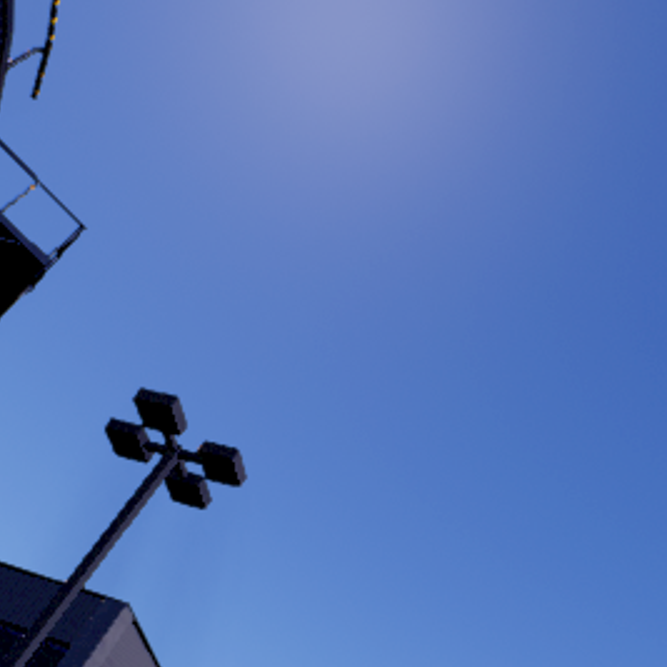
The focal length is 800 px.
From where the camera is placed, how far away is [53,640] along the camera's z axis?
1162 inches

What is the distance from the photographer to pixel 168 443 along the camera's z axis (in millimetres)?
13055

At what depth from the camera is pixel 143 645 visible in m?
32.2

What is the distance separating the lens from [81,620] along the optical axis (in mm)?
30137

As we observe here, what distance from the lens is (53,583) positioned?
31.8 m

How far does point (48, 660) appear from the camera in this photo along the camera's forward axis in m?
28.9
